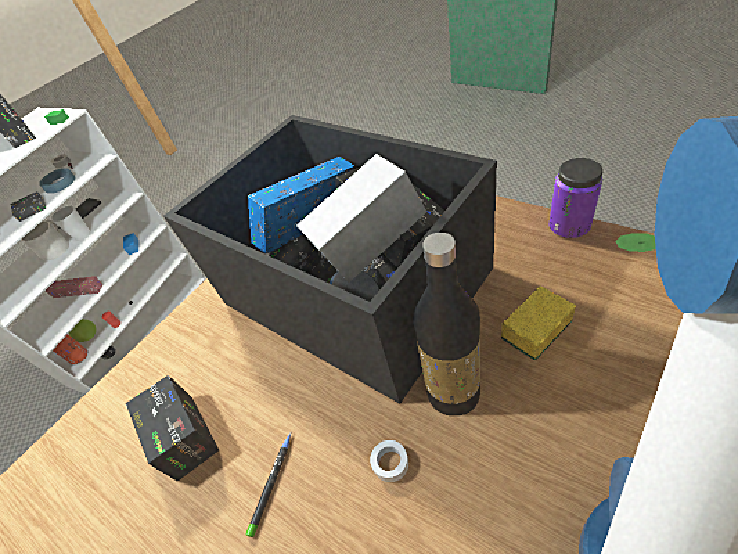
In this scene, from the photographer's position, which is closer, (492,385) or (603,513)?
(603,513)

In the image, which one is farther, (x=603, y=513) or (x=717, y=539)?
(x=603, y=513)

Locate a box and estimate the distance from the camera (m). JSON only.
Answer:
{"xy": [171, 428], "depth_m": 0.604}

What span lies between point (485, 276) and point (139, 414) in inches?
22.65

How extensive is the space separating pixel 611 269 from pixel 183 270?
5.603 feet

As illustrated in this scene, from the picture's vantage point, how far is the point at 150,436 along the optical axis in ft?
1.973

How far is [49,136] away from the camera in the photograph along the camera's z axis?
128.9 cm

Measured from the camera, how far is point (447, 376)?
0.532 meters

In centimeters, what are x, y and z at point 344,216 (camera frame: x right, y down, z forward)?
(-3.1, -7.6, 56.7)

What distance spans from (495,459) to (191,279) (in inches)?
65.82

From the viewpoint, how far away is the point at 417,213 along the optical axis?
1.998ft

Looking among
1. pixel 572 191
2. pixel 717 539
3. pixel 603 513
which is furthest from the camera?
pixel 572 191

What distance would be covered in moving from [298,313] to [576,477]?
41.5 centimetres

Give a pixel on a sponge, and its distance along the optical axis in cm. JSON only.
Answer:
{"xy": [537, 322], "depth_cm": 64.4}

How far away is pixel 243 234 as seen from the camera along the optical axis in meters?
0.808

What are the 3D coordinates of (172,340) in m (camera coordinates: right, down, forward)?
(-0.358, 0.115, 0.813)

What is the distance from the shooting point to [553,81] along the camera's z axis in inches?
96.94

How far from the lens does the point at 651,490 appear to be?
0.292 metres

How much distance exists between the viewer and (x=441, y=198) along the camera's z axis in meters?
0.722
